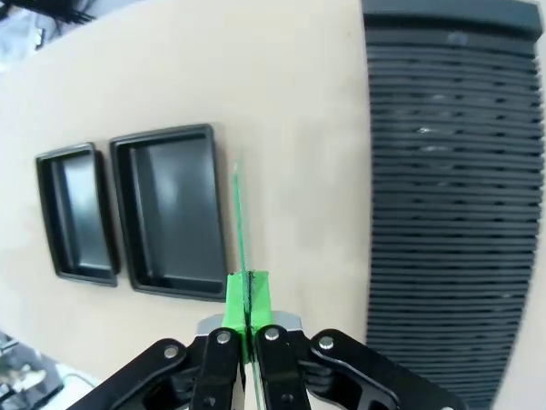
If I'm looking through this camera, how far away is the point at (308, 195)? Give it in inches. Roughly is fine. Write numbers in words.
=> Thirteen inches.
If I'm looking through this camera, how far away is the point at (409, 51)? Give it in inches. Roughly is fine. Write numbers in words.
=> Ten inches.
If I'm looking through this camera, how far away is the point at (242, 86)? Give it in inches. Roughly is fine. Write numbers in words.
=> Thirteen inches.
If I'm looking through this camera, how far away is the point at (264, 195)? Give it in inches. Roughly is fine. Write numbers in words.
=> Thirteen inches.
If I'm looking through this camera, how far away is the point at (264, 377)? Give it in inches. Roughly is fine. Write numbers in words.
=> Three inches.
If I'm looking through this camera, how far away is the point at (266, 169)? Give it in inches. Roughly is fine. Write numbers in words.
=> Thirteen inches.
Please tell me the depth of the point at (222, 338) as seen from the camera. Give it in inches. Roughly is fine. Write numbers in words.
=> Four inches.
